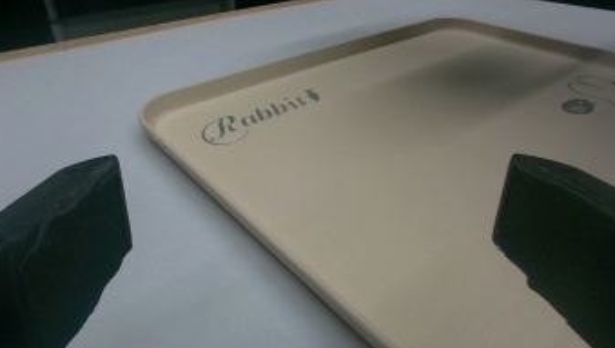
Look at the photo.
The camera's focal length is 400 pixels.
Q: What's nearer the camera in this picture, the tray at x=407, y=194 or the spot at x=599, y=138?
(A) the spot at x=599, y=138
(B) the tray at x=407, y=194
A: B
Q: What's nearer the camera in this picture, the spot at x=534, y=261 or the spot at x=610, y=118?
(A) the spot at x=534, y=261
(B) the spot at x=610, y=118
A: A
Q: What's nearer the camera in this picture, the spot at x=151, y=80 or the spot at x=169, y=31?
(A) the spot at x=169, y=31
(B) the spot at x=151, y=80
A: B
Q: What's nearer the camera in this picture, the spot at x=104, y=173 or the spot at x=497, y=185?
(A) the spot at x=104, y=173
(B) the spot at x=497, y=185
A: A
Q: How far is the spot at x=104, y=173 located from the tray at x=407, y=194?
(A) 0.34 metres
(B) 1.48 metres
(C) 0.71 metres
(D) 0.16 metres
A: D
